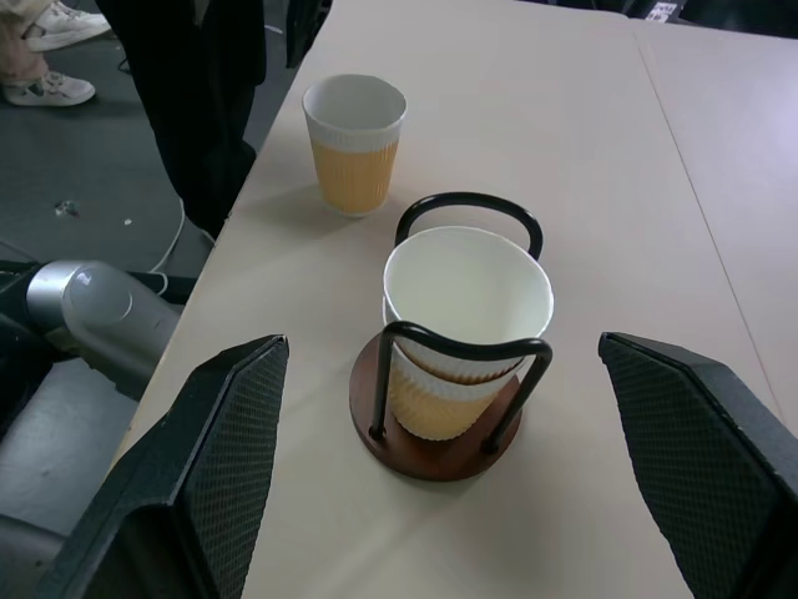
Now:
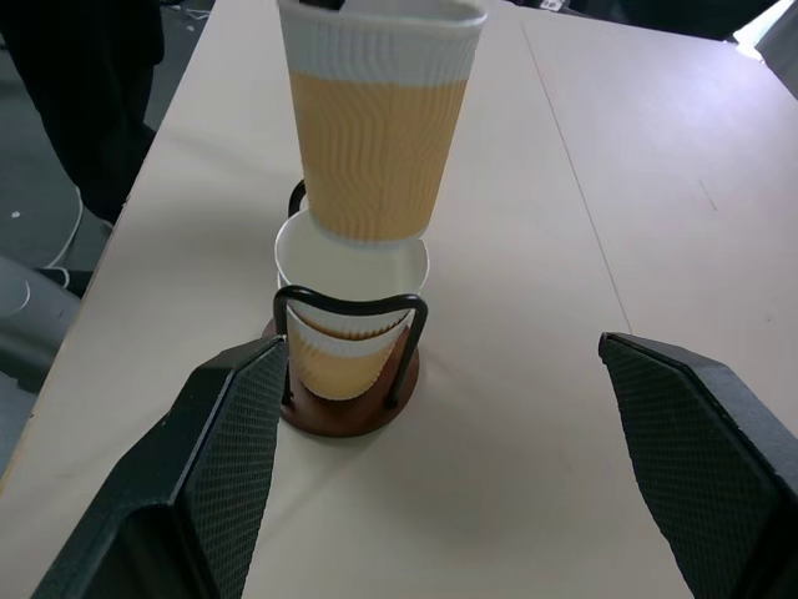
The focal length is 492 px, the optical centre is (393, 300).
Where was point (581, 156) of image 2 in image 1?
[702, 179]
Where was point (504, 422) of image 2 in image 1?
[615, 478]
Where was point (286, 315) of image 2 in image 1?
[391, 351]
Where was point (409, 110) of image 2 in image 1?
moved
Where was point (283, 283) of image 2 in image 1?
[391, 316]
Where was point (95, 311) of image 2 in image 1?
[194, 328]
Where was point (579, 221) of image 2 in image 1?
[700, 252]
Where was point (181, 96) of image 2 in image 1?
[283, 115]
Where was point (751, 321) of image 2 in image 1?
out of view
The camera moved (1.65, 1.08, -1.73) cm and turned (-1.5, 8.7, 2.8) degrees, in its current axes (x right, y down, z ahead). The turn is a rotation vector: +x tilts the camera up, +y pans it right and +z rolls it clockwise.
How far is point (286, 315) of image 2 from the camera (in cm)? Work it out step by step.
Same point in image 1: (391, 351)
Lens distortion: small
With the camera's turn undone = (391, 351) rotated by (1.5, -8.7, -2.8) degrees = (318, 340)
Shift in x = 318 − 286 = 32 px
Pixels from centre = 318 − 393 = -75 px
Depth = (focal length × move right − pixels from centre × move ahead) ÷ shift = (492 × 1.65 − (-75) × (-1.73)) ÷ 32 = (811.8 − 129.75) ÷ 32 = 682.05 ÷ 32 = 21.3 cm
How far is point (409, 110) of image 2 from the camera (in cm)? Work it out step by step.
Same point in image 1: it moved, so can't triangulate
Depth by eye ≈ 14.7 cm
